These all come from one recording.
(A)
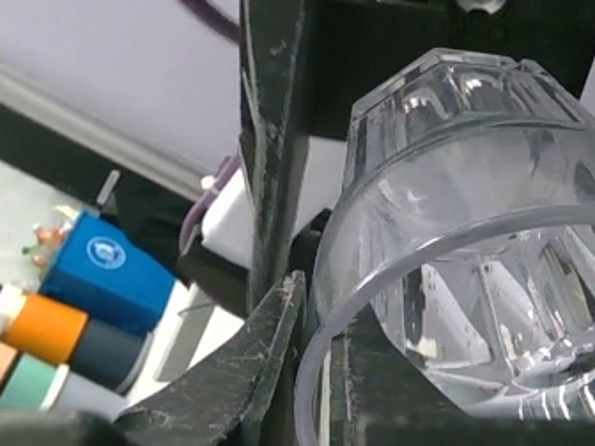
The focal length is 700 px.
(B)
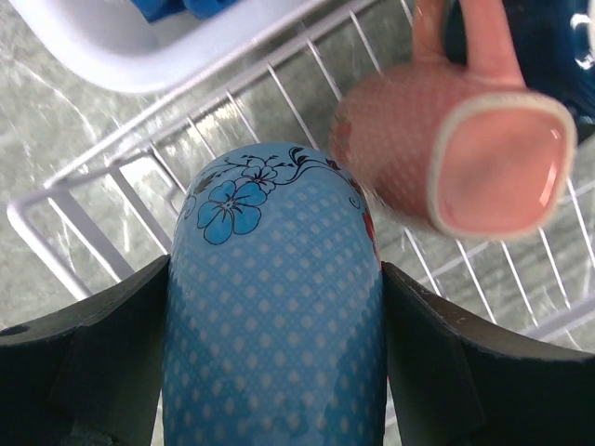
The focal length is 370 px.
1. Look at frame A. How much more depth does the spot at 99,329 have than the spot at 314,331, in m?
2.61
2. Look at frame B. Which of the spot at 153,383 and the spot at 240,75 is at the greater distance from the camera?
spot at 240,75
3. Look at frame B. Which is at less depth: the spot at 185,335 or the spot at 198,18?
spot at 185,335
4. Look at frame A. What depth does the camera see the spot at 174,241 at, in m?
1.69
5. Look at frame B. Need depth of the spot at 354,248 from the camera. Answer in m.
0.11
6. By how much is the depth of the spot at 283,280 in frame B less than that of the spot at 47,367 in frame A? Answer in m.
2.43
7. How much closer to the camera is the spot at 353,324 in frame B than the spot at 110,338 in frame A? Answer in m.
2.63
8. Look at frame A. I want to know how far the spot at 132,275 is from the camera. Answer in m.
2.81
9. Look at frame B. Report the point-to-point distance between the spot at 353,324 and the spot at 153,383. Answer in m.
0.07
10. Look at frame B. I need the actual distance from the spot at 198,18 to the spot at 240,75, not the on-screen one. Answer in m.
0.08
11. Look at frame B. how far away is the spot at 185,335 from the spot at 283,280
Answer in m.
0.03
